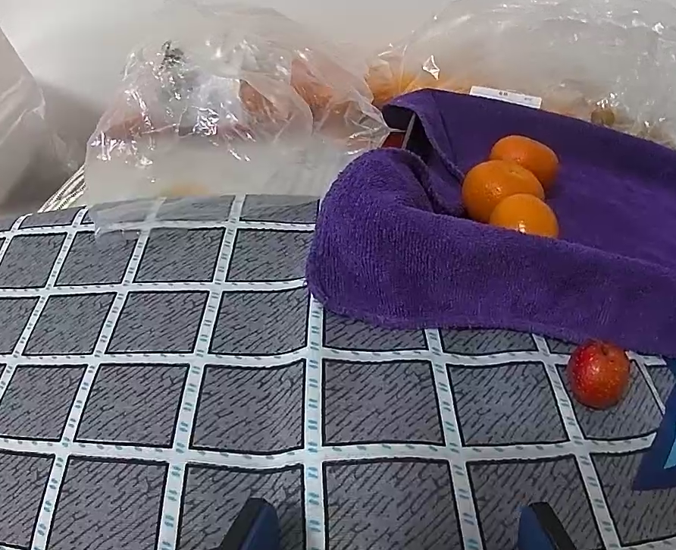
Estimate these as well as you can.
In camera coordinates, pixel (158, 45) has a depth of 296 mm.
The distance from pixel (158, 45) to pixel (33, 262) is 187 mm.
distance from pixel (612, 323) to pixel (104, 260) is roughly 219 mm
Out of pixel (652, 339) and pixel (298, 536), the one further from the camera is pixel (652, 339).
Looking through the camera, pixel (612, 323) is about 155 mm away.
